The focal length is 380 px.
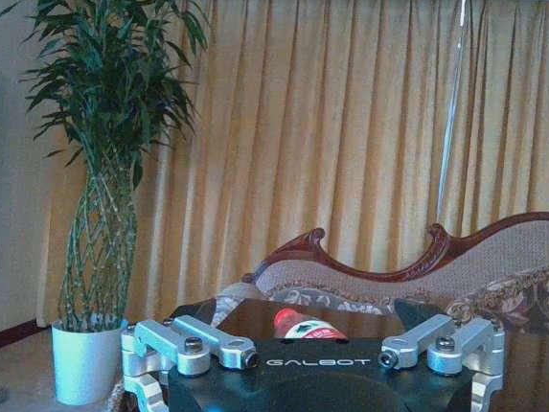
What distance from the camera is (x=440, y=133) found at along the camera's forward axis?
2.234 m

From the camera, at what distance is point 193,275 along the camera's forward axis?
7.874ft

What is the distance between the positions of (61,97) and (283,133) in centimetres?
119.3

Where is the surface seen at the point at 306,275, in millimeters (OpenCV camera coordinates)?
(148, 321, 1725)

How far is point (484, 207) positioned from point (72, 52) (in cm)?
232.7

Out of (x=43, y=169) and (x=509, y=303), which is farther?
(x=43, y=169)

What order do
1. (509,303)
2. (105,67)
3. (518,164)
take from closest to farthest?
1. (509,303)
2. (105,67)
3. (518,164)

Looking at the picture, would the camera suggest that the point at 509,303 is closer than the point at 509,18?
Yes

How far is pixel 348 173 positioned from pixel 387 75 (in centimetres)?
64.7

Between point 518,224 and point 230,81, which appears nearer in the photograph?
point 518,224

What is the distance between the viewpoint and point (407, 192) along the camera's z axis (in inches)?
88.25

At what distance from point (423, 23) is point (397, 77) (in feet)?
1.189

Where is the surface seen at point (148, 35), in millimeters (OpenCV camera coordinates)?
(-610, -823, 1864)

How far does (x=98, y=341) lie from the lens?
170.3cm

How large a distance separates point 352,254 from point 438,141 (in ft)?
2.799

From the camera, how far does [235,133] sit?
2.404 m

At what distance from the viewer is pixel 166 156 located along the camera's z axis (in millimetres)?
2446

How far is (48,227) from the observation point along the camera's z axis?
2524 mm

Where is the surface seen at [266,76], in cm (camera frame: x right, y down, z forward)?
(-4.5, -81.2, 238.8)

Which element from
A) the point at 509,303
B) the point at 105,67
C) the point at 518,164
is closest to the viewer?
the point at 509,303

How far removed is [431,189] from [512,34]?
1.050 m

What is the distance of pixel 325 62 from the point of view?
2.348 meters

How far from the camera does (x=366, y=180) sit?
2296 millimetres
